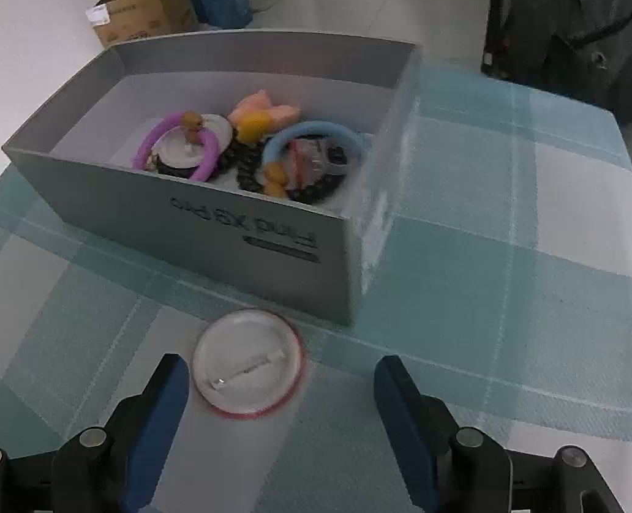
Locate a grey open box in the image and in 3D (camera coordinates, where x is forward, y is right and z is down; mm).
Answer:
(212, 219), at (108, -30, -11)

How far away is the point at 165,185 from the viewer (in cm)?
10.3

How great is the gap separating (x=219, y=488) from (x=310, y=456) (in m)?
0.034

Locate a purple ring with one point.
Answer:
(176,133)

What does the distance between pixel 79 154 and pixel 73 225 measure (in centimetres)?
4.3

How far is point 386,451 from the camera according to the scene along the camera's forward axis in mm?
111

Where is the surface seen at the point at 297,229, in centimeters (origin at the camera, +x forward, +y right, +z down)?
(9.6, -0.5, -0.7)

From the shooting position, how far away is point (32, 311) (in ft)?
0.515

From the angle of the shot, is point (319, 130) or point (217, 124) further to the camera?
point (217, 124)

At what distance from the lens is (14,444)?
0.384 ft

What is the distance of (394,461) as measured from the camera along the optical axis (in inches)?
4.29

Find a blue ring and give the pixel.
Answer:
[308, 128]

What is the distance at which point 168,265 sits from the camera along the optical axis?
0.162 m

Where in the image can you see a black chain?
[249,164]

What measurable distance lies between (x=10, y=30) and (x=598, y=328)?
122.4 cm

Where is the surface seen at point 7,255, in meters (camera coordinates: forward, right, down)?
(0.181, -0.195, -0.002)

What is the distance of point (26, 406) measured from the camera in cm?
12.8

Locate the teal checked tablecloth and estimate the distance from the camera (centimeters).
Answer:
(488, 280), 14.0 centimeters

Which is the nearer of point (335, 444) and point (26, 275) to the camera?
point (335, 444)

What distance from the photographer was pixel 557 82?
1.061ft

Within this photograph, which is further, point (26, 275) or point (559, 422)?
point (26, 275)
